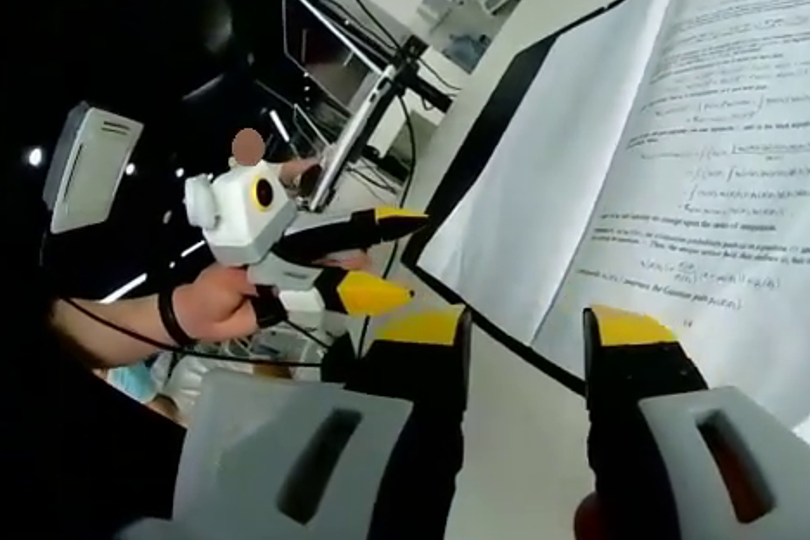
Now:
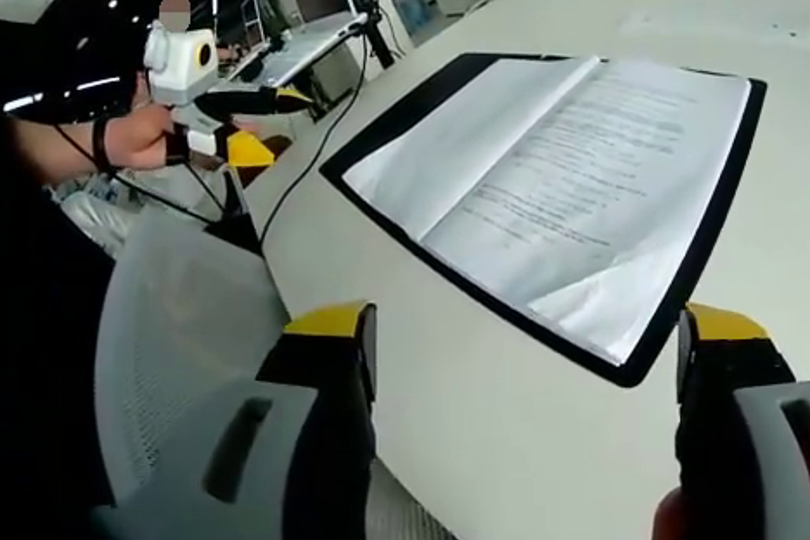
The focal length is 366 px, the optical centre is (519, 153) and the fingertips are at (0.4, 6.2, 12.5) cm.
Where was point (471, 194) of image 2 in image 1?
[588, 240]
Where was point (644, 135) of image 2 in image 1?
out of view
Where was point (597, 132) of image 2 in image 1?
[743, 49]
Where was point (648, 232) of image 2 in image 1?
out of view
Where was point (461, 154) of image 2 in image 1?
[560, 167]
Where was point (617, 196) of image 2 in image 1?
out of view
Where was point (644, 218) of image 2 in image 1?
out of view
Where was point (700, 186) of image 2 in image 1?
out of view
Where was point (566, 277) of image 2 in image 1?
out of view
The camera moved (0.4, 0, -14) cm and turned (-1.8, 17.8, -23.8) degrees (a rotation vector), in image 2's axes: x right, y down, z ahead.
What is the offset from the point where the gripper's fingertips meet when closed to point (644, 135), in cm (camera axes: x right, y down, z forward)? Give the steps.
Match in image 1: out of view, so can't triangulate
Depth by eye: about 30.1 cm
Right of the camera: about 10.7 cm
Down from the camera: about -1.5 cm
Offset = (right, down, depth) - fingertips = (10.7, -1.5, 30.1) - (0.4, 6.2, 12.5) = (10.3, -7.7, 17.6) cm
Between the fingers? no
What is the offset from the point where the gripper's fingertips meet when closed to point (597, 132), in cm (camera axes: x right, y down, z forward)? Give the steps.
Match in image 1: (743, 49)
Lens distortion: too large to triangulate
Depth by eye: about 32.0 cm
Right of the camera: about 7.0 cm
Down from the camera: about -1.9 cm
Offset = (right, down, depth) - fingertips = (7.0, -1.9, 32.0) - (0.4, 6.2, 12.5) = (6.6, -8.1, 19.5) cm
Between the fingers? no
